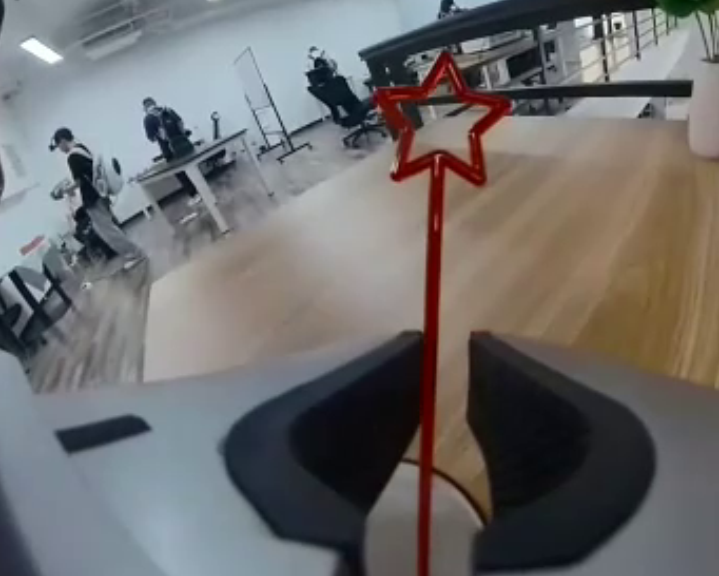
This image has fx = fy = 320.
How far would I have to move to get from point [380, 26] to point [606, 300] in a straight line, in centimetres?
about 745.0 cm

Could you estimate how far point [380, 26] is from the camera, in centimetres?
about 528.5 cm

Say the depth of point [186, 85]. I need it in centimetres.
about 493.7 cm

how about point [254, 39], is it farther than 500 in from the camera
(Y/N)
N

